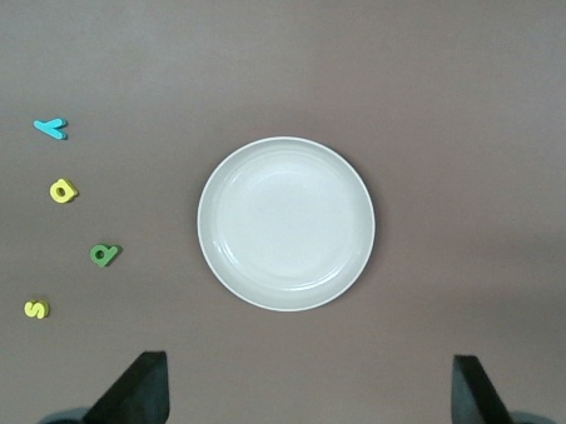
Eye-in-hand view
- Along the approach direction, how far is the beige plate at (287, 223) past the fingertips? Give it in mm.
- ~397mm.
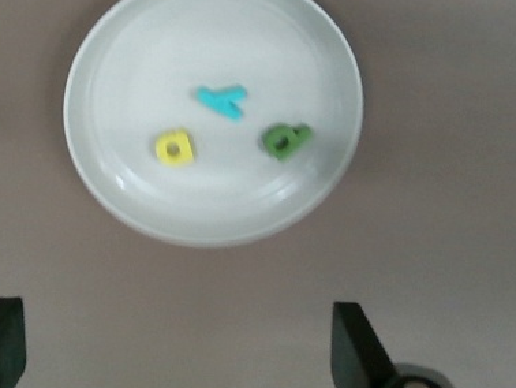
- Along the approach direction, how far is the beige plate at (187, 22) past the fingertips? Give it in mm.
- ~193mm.
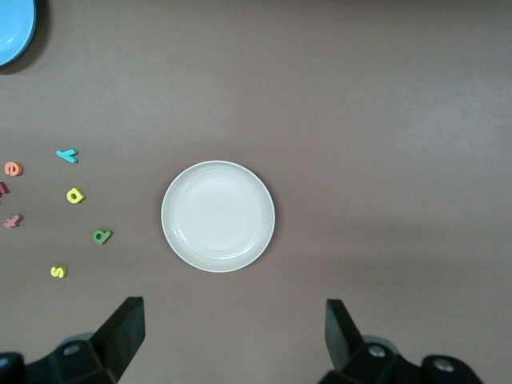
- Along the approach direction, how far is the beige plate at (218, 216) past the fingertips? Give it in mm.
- ~396mm.
